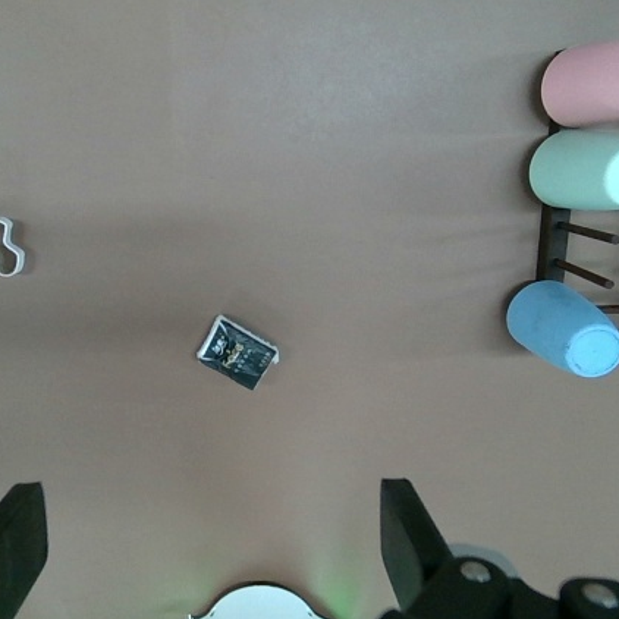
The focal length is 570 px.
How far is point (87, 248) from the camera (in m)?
0.630
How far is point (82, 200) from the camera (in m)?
0.617
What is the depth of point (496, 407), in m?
0.675
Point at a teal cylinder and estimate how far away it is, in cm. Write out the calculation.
Position in the image: (594, 170)
Endpoints: (595, 208), (600, 132)
Size in pixels = √((600 − 595)² + (208 − 132)²) = 76 px
Real size ≈ 7.4 cm
Distance from the camera = focal length × real size ÷ size in pixels = 570 × 7.4 ÷ 76 = 55.5 cm
